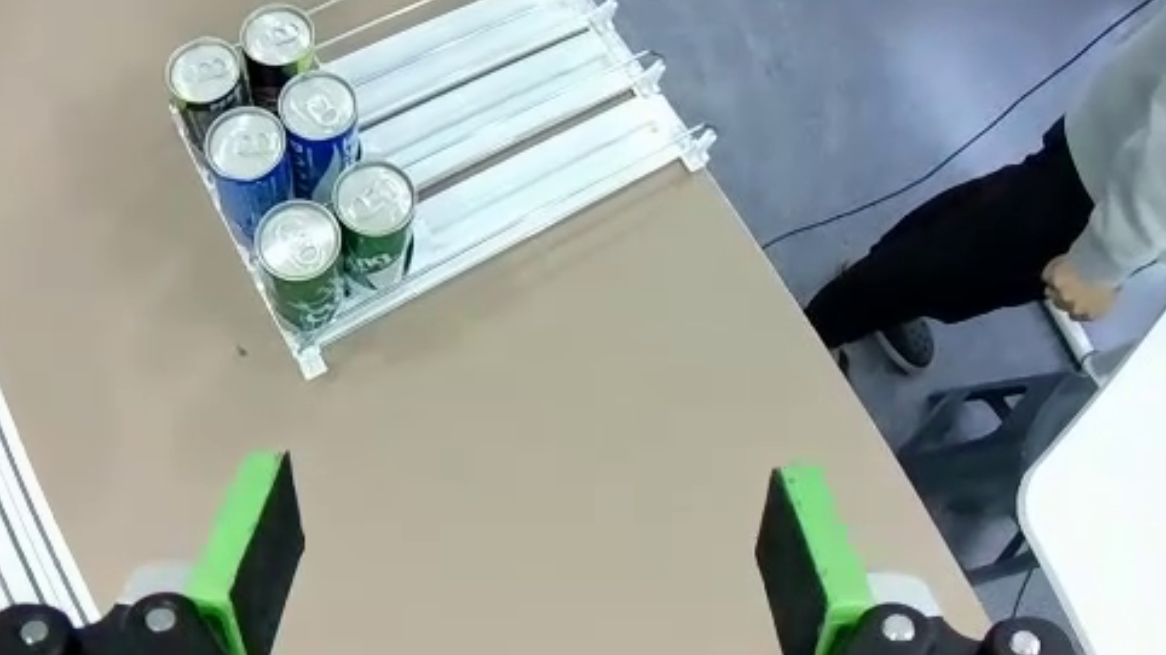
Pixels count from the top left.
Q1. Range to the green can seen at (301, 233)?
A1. The camera is 51.2 cm from the green can seen at (301, 233).

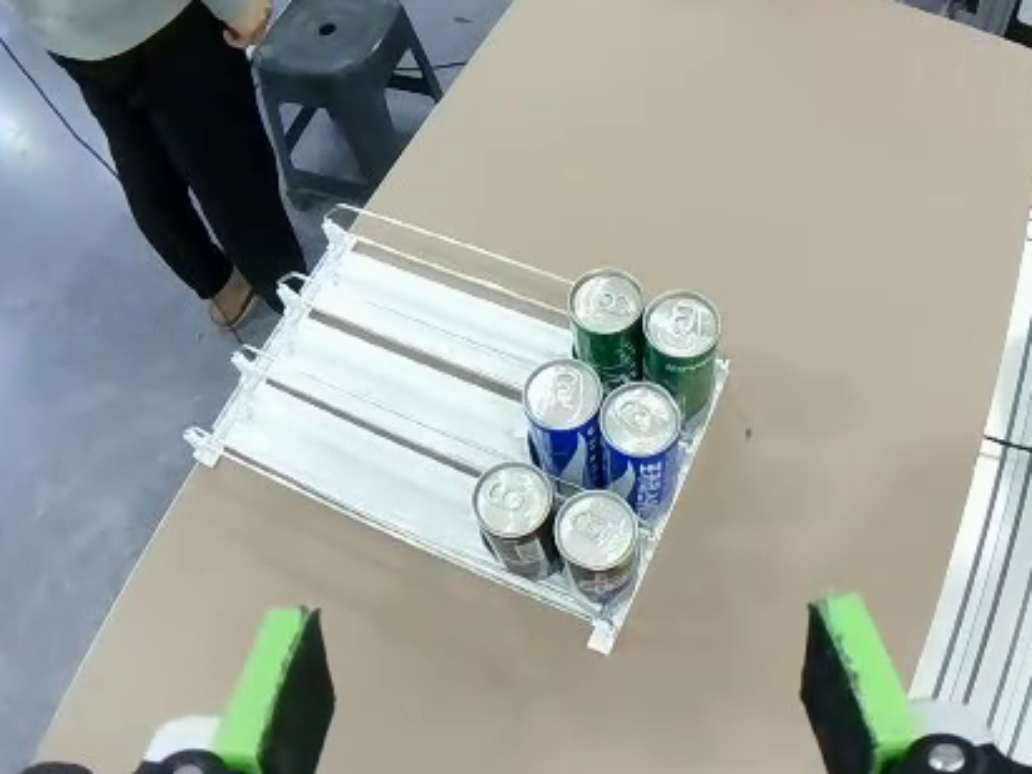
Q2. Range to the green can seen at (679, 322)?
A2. The camera is 59.8 cm from the green can seen at (679, 322).

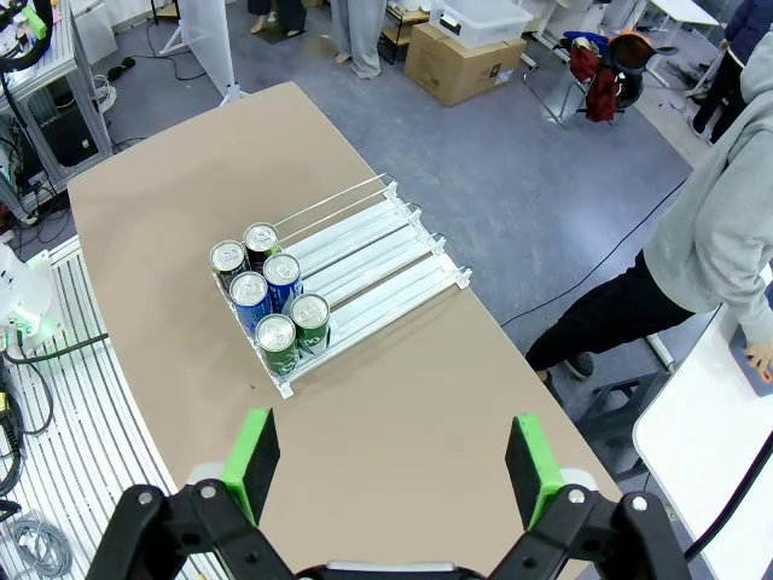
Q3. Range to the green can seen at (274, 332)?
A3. The camera is 54.5 cm from the green can seen at (274, 332).

